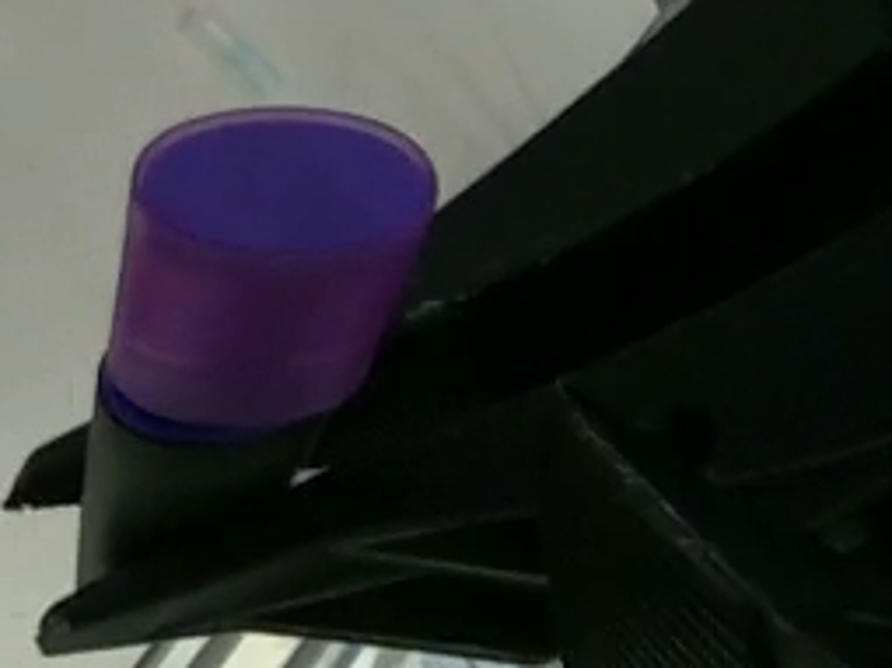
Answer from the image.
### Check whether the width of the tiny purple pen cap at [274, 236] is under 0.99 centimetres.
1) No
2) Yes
1) No

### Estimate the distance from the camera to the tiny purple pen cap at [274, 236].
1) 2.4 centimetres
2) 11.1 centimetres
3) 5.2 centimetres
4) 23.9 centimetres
2) 11.1 centimetres

